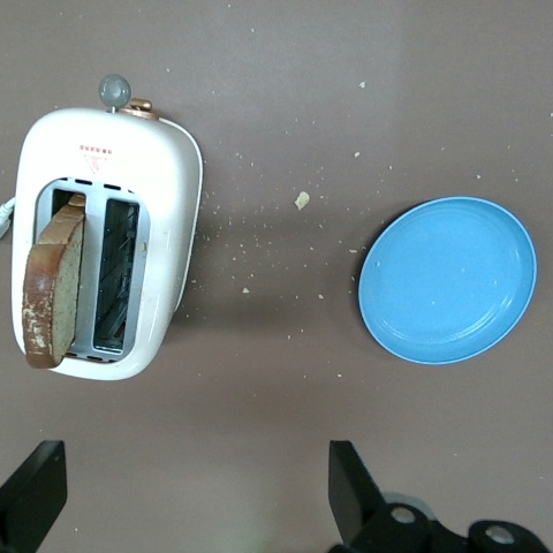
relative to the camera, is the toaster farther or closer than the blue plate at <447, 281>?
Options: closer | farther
closer
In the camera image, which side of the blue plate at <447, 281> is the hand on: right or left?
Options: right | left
left
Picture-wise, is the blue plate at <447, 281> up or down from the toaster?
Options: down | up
down
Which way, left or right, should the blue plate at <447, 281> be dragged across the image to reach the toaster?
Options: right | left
left
